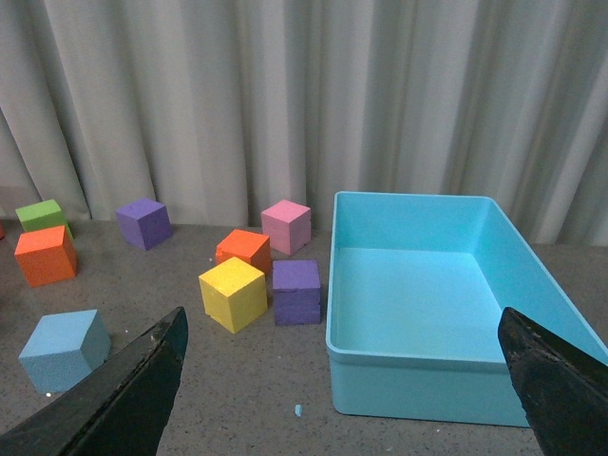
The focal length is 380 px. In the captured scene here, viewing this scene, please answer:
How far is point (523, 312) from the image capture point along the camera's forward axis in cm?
44.8

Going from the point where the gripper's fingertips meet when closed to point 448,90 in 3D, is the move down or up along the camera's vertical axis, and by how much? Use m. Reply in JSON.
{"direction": "up", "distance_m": 0.237}

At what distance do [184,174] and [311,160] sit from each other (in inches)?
8.99

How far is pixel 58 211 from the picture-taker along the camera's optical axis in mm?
644

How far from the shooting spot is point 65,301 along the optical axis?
20.98 inches

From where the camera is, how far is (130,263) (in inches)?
24.07

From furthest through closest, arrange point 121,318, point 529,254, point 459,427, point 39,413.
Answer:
point 121,318, point 529,254, point 459,427, point 39,413

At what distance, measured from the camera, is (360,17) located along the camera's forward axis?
540mm

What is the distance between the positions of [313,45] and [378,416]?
0.523m

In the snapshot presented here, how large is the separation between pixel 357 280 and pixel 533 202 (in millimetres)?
372

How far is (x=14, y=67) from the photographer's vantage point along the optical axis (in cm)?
57.8

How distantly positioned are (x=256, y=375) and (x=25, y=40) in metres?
0.605

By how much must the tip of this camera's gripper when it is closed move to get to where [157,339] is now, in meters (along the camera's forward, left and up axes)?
(-0.017, 0.040, -0.001)

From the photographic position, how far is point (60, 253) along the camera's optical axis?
553 millimetres

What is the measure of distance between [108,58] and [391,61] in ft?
1.432

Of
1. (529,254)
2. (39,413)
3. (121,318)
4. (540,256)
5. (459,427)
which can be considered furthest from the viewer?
(540,256)

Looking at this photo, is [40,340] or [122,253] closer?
[40,340]

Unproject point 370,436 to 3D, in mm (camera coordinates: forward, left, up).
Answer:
(358, -62, -194)

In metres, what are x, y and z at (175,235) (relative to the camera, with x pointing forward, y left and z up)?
(0.687, 0.235, -0.004)

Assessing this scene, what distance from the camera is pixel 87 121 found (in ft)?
1.992

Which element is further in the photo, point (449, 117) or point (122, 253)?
point (122, 253)

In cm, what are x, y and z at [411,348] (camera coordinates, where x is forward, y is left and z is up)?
(45.0, -12.8, -13.8)

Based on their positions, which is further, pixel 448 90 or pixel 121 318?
pixel 448 90

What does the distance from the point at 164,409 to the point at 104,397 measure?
2.3 centimetres

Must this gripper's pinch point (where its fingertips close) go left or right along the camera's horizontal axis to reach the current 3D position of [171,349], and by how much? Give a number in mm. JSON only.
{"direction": "left", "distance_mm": 39}

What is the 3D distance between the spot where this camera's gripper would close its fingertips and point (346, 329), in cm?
39.2

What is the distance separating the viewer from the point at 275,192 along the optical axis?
27.03 inches
